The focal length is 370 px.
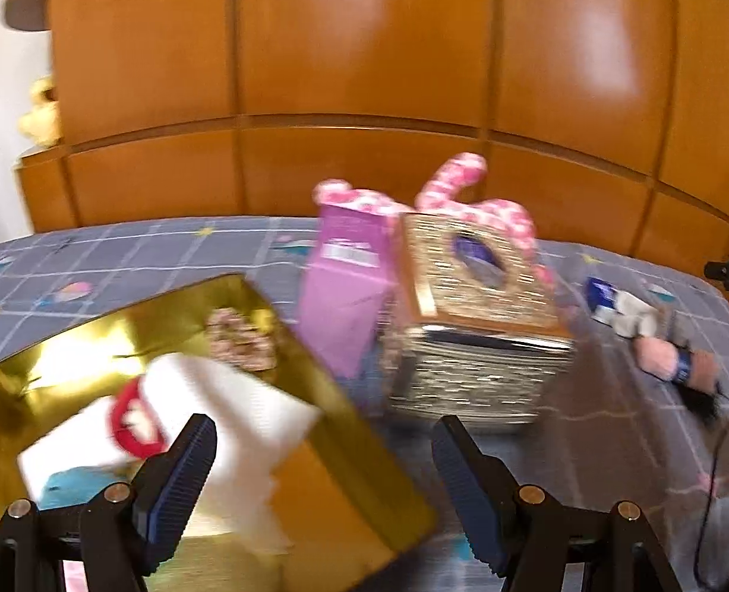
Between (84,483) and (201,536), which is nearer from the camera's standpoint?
(84,483)

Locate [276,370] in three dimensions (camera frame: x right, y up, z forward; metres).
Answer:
(-0.073, -0.062, 0.295)

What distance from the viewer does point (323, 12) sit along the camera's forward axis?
0.413 m

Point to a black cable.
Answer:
(713, 471)

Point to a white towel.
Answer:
[232,400]

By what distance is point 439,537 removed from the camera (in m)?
0.185

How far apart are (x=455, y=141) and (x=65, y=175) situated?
741mm

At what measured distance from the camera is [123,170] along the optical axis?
53.5 centimetres

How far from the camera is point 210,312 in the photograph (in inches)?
12.85

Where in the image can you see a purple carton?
(344, 287)

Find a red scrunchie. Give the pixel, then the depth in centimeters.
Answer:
(131,424), 18.2 centimeters

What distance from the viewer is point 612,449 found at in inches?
9.65

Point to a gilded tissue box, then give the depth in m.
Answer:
(475, 335), 0.201 m

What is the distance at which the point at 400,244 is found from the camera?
0.285 metres

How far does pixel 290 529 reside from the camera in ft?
0.608

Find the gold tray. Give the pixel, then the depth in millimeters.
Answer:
(327, 501), 204 millimeters

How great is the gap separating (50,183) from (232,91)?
46.1 cm

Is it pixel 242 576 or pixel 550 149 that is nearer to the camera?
pixel 242 576

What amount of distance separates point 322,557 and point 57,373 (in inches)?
11.39

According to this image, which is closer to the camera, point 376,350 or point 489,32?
point 376,350

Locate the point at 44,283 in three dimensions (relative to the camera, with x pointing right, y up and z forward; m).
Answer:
(-0.479, 0.030, 0.395)

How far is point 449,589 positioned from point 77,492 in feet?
0.717

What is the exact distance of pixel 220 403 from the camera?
202mm
